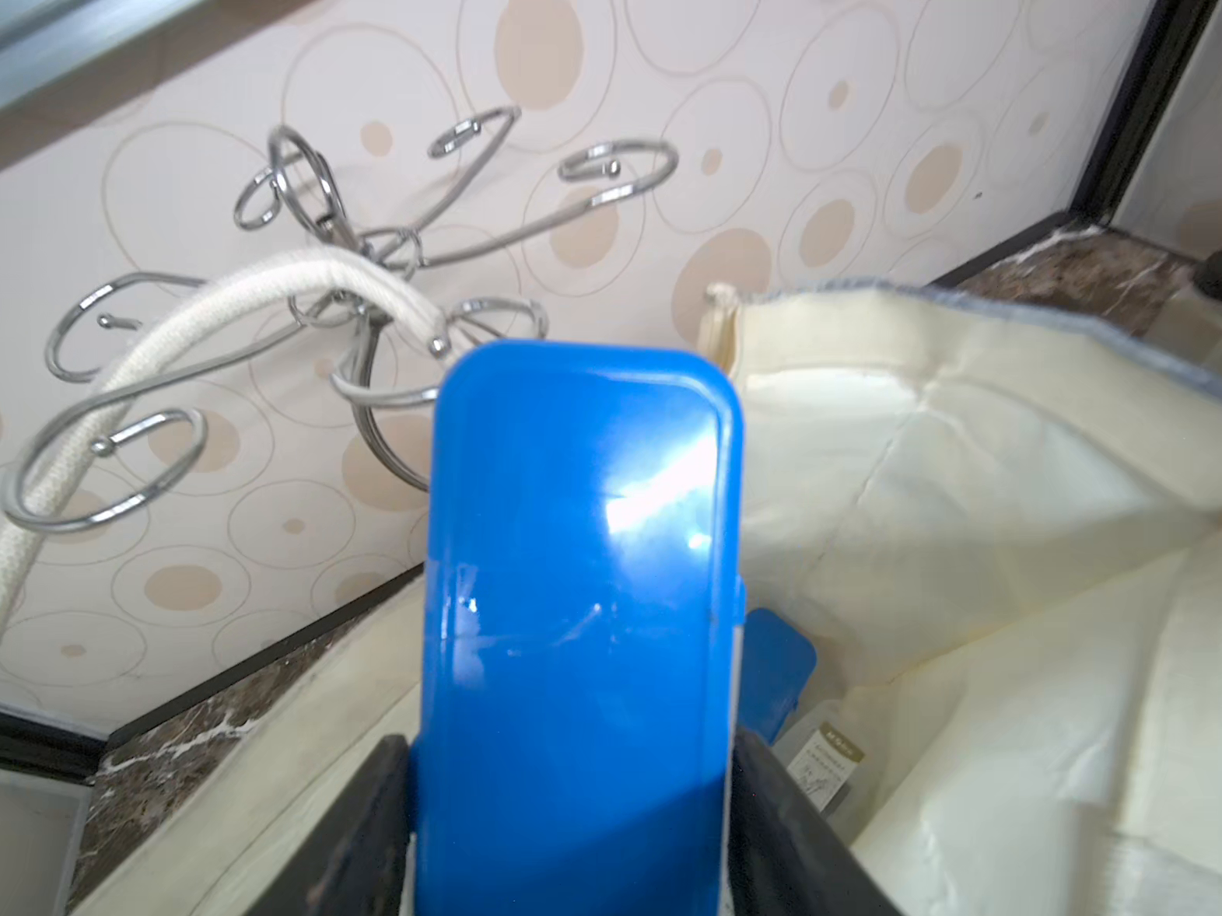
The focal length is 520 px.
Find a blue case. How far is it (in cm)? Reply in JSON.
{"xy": [583, 588], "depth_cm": 7.6}
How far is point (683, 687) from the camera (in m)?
0.075
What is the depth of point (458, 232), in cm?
37.4
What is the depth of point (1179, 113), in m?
0.479
